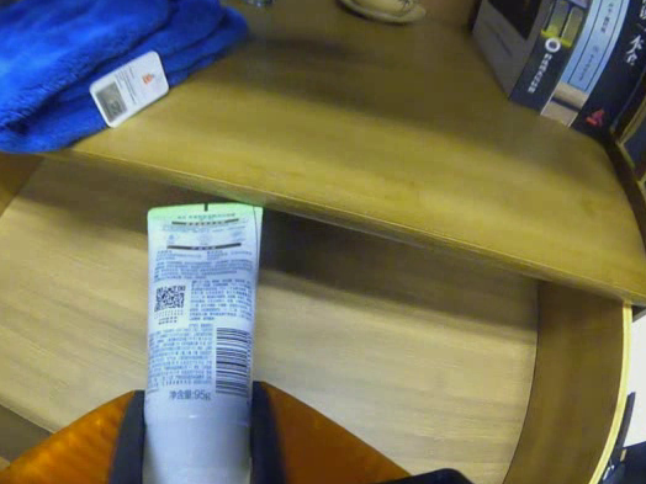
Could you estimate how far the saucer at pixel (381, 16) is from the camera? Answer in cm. 36.6cm
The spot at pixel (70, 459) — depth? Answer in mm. 76mm
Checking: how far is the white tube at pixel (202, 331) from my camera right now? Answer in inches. 5.1in
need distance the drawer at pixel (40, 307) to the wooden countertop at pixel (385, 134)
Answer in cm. 31.7cm
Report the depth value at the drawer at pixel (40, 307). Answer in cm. 27.8cm
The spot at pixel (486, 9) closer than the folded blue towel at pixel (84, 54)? No
